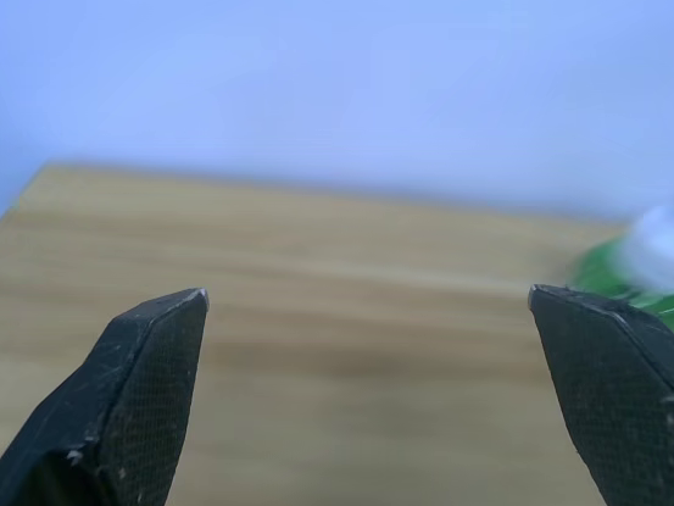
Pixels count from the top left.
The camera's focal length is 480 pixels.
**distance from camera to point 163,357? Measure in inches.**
I'd say 3.0 inches.

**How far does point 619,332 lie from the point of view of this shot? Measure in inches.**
2.9 inches from the camera.

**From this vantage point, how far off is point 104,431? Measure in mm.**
Roughly 57 millimetres from the viewpoint.

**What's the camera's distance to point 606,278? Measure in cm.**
Roughly 17.0 centimetres from the viewpoint.

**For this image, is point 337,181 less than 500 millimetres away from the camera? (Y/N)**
Y

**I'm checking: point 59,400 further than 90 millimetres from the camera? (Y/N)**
N

